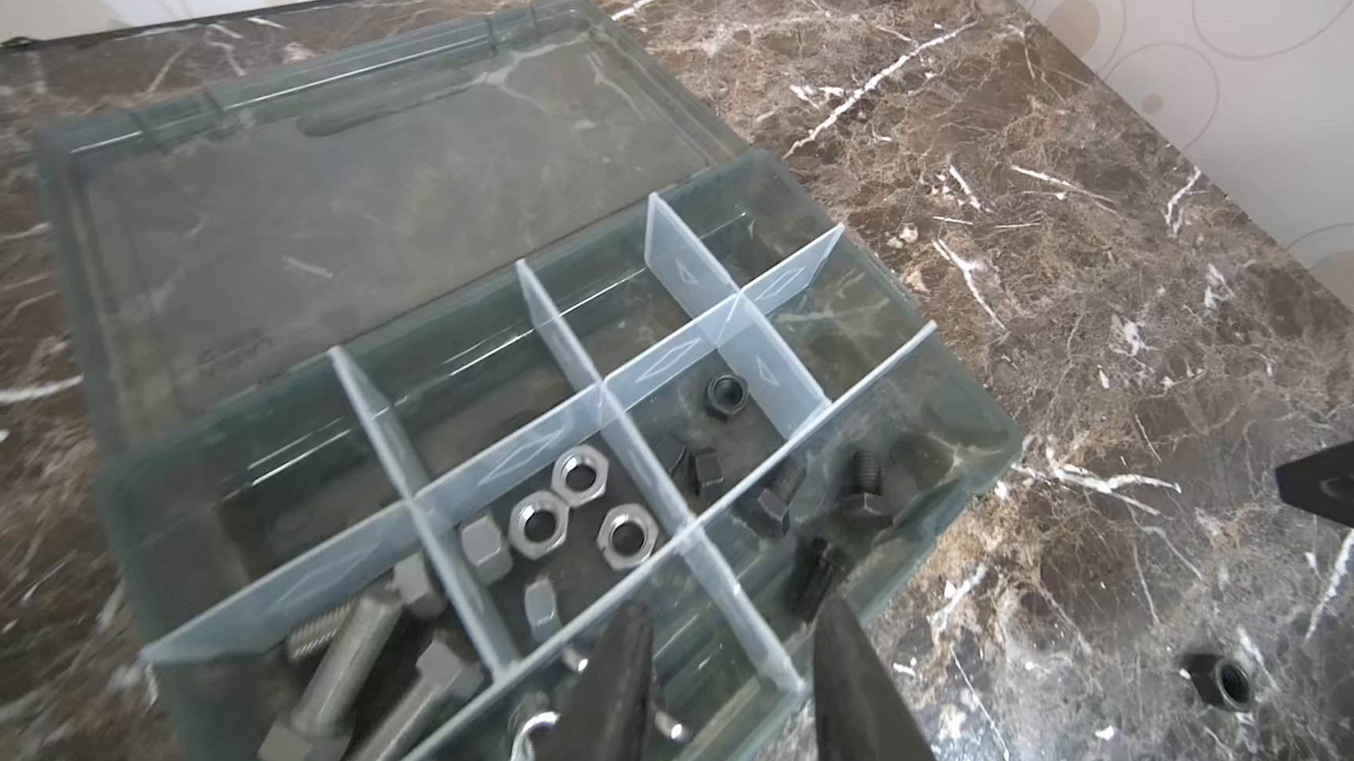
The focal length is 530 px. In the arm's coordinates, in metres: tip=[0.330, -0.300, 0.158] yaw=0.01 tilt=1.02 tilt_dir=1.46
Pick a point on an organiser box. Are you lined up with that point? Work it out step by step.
Organiser box: at (143, 539)
Where the gripper would land if lowered straight down: (664, 649)
Gap right in the image ≈ -0.174 m
Gap up in the image ≈ 0.029 m
Image right, in the arm's axes = (cos(yaw), sin(yaw)) = (cos(0.01), sin(0.01)) = (1.000, 0.010)
Image up, in the arm's axes = (-sin(yaw), cos(yaw)) = (-0.010, 1.000)
Move = gap right × image right + gap up × image up = -0.174 × (1.000, 0.010) + 0.029 × (-0.010, 1.000) = (-0.174, 0.027) m
Goal = tip + move = (0.330, -0.300) + (-0.174, 0.027) = (0.156, -0.273) m
Distance to move = √((-0.174)² + 0.027²) = 0.176 m
Lined up (within 0.02 m)? 0.176 ≥ 0.02, so no
